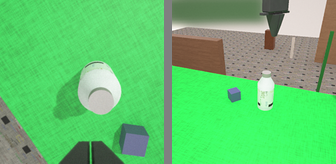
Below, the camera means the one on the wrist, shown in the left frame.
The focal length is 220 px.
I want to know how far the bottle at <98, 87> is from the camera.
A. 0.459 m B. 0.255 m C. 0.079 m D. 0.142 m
B
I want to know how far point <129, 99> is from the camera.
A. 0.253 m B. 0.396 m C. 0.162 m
B
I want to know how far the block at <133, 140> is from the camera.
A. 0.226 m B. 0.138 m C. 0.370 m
C
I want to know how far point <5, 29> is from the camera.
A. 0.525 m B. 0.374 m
B
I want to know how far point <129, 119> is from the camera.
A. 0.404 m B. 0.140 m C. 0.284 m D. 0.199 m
A
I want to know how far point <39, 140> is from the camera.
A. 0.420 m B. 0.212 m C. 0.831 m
A
